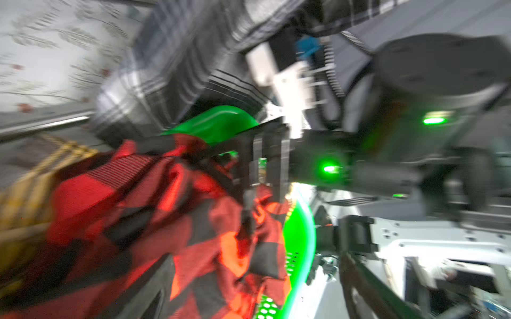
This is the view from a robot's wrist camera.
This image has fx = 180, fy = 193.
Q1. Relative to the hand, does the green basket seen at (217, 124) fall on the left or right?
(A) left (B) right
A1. A

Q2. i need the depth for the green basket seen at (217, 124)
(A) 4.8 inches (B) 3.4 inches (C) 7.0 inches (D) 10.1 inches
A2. D

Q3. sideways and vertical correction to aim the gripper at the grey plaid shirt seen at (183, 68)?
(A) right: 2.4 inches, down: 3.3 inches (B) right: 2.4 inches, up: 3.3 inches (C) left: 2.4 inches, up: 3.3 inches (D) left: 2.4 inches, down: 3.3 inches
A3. C

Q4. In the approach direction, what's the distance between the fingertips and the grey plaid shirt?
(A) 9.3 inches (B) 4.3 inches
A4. B

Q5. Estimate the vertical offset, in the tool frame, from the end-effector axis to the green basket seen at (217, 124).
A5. Up: 0.5 inches.

